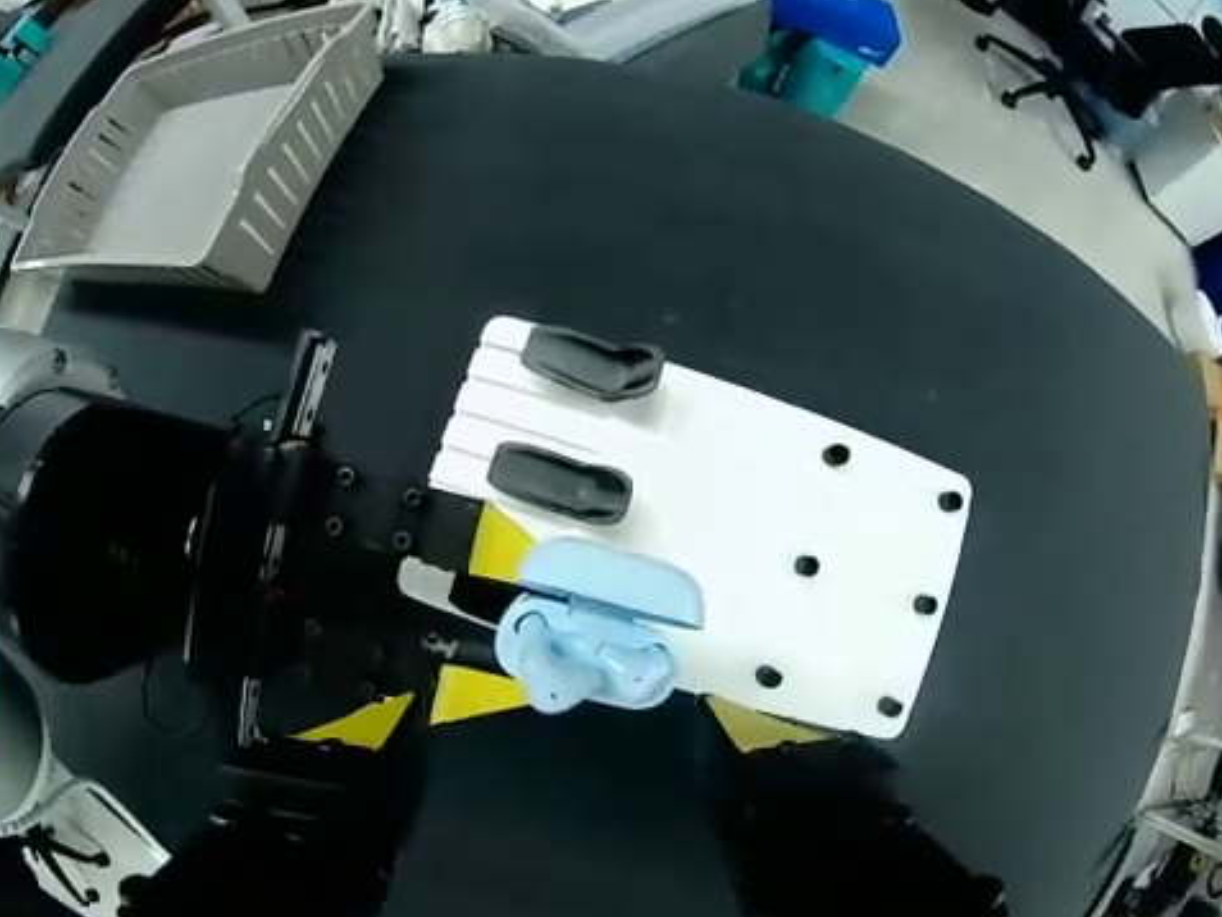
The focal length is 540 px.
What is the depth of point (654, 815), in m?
0.264
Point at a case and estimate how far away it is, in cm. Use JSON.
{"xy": [587, 633], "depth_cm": 13.3}
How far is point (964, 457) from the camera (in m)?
0.263
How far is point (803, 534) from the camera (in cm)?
26.1
